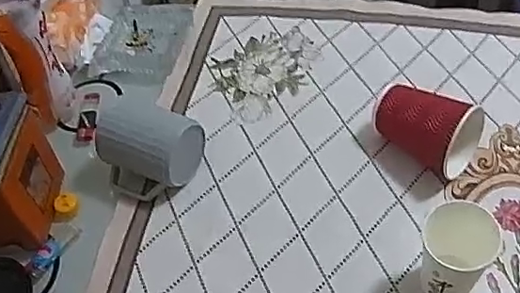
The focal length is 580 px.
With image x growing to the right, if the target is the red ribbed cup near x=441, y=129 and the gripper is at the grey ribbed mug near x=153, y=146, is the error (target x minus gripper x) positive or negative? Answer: positive
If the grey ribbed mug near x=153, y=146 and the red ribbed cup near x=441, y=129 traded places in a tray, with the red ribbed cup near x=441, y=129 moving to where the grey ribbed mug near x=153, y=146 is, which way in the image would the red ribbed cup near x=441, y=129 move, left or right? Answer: left
